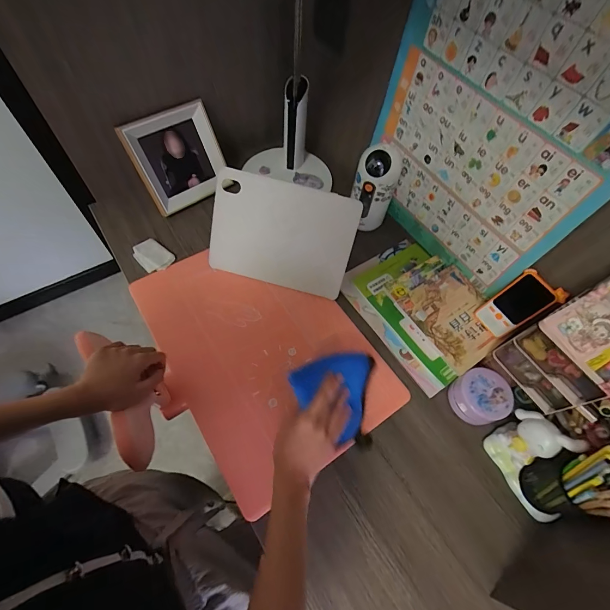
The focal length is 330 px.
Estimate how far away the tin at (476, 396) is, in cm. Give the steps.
Edge pixels: (447, 396), (514, 396)
Actual span ≈ 11.0 cm
Span in pixels = 514 − 447 = 67 px
Depth = focal length × actual span ÷ span in pixels = 330 × 11.0 ÷ 67 = 54.2 cm
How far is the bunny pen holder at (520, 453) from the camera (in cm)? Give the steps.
Edge pixels: (518, 408), (550, 522)
Actual span ≈ 17.0 cm
Span in pixels = √((550 − 518)² + (522 − 408)²) = 118 px
Depth = focal length × actual span ÷ span in pixels = 330 × 17.0 ÷ 118 = 47.5 cm
